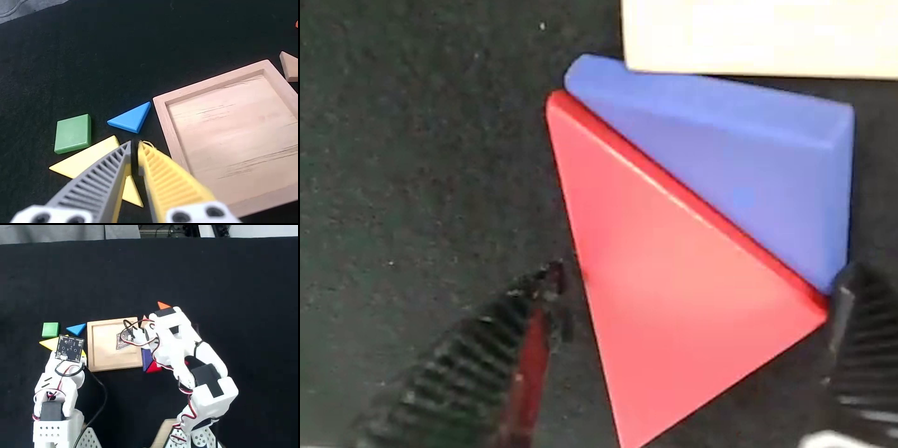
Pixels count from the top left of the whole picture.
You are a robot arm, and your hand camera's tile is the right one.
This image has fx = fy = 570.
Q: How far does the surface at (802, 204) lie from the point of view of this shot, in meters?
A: 0.101 meters
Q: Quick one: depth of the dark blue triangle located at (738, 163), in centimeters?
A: 10.0 centimeters
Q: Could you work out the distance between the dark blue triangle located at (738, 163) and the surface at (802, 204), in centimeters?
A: 1.3 centimeters
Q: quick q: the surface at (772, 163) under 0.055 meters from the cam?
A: no
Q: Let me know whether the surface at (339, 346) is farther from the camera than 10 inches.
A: no
